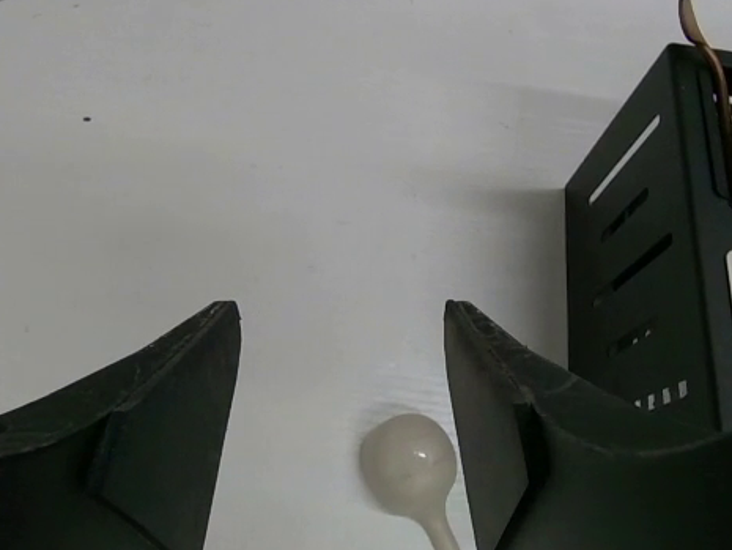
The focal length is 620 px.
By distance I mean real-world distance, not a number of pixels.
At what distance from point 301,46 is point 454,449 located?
282 millimetres

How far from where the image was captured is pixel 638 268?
0.28 metres

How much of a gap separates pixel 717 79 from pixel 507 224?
141mm

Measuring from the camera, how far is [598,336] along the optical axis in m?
0.31

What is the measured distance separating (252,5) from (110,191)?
0.566ft

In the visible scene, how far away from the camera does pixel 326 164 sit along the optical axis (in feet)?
1.26

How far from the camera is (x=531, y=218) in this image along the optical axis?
15.00 inches

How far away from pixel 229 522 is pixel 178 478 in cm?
21.6

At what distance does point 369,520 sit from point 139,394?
0.793 ft

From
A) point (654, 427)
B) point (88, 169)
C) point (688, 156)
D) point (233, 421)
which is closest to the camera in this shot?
point (654, 427)

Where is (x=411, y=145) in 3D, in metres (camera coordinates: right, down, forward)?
(0.029, -0.083, 0.394)

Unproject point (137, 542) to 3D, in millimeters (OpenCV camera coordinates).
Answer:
(-31, 37, 86)

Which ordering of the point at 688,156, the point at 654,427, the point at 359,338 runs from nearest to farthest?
the point at 654,427 < the point at 688,156 < the point at 359,338

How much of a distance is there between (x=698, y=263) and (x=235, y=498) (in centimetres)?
23.1

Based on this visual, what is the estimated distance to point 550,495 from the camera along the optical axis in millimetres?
66

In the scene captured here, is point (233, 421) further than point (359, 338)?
No

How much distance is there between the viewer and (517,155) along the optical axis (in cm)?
39.9

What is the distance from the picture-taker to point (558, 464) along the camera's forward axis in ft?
0.21

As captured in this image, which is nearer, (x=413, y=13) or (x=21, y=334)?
(x=21, y=334)

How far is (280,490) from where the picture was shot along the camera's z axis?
12.08 inches

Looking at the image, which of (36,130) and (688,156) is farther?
(36,130)

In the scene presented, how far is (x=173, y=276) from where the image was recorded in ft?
1.13

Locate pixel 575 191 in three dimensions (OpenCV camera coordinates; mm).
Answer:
(127, -51, 372)
